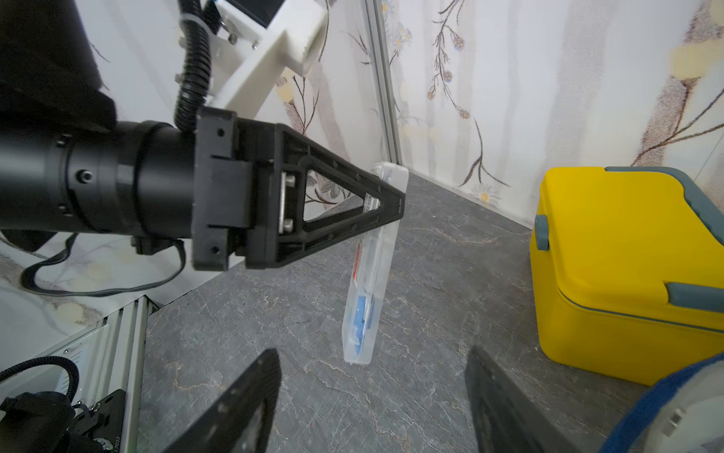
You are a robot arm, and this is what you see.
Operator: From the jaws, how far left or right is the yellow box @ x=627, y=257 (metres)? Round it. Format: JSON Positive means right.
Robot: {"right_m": 0.26}
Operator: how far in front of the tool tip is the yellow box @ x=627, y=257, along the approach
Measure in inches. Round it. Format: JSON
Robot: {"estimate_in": 6}
